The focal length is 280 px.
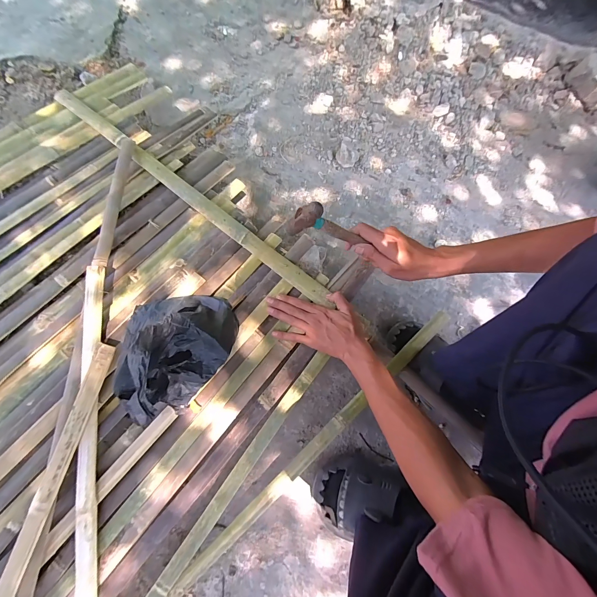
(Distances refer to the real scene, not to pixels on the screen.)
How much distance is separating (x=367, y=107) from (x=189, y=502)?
3.497 ft

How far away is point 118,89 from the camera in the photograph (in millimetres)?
769

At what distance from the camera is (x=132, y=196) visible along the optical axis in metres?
0.64

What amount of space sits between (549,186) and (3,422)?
1.47 meters

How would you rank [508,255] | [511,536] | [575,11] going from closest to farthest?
[511,536] → [508,255] → [575,11]

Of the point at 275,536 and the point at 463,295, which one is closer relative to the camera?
the point at 275,536

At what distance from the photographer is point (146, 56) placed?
93.2cm

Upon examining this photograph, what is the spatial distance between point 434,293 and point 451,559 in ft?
1.89

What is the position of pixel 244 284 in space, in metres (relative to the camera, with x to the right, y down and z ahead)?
(-0.112, -0.028, 0.587)

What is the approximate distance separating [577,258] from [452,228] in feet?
1.77

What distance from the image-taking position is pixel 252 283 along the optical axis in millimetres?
590

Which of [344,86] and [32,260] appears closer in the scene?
[32,260]

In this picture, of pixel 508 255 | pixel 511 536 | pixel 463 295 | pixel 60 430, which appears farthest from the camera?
pixel 463 295

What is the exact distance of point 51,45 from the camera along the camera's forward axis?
89.9 cm

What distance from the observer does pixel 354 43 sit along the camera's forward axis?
3.000ft

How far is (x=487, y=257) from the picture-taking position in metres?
0.42

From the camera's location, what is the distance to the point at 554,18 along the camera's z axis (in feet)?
3.50

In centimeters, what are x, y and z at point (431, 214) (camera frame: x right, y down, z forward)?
(37.5, -23.7, 79.7)

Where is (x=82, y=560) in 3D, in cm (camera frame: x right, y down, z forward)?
(-33.9, 41.2, 44.4)

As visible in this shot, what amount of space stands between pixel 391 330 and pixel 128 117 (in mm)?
841

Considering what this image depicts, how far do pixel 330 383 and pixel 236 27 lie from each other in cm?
126.4

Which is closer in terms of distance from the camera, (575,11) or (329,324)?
(329,324)

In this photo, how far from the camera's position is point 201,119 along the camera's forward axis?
0.71 meters
